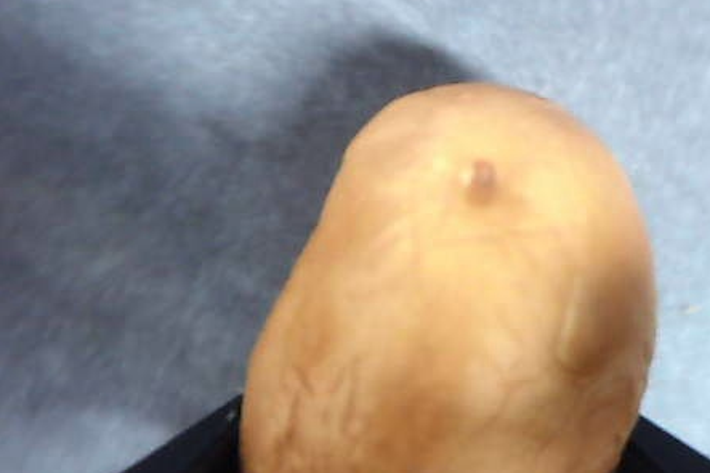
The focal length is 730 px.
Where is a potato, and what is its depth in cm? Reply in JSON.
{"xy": [446, 361], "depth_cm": 8.4}
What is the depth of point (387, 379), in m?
0.084
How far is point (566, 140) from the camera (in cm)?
9.5
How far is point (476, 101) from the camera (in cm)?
9.7
